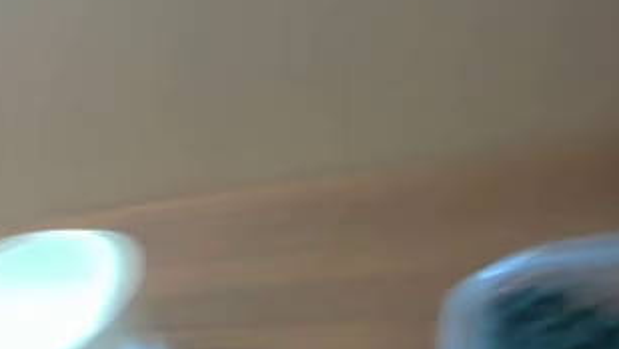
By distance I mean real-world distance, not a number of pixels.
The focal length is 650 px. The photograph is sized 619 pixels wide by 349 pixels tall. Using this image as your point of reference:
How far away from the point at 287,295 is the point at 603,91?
0.335m

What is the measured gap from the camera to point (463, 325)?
303mm

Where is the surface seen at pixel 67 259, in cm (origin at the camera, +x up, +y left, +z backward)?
(-5.5, 15.8, -40.8)

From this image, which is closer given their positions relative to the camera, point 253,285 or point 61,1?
point 253,285

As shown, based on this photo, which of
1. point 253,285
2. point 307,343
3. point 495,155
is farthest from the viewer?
point 495,155

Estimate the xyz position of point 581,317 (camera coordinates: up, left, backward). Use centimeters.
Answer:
(-6.5, -12.3, -31.1)

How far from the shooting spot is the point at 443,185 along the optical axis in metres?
0.587

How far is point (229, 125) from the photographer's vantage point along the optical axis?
25.37 inches

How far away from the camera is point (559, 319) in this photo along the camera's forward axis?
1.009 ft

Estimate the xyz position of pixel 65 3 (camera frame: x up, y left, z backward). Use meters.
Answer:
(0.167, 0.238, -0.608)

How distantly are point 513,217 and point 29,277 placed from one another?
356 mm

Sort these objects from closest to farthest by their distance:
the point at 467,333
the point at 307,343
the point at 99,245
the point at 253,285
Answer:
the point at 467,333, the point at 99,245, the point at 307,343, the point at 253,285

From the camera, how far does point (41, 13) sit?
61.4cm

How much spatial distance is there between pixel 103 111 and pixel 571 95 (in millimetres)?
445

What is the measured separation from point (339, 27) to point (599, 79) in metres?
0.228

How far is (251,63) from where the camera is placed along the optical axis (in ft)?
2.018

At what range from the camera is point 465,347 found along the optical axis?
0.290 meters

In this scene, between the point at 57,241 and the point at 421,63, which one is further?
the point at 421,63

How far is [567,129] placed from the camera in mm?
610

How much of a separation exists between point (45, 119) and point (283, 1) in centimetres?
28.7

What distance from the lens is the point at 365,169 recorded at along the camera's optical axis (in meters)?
0.649

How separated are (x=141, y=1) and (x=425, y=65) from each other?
0.270 metres

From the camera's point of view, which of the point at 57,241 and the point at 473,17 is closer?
the point at 57,241
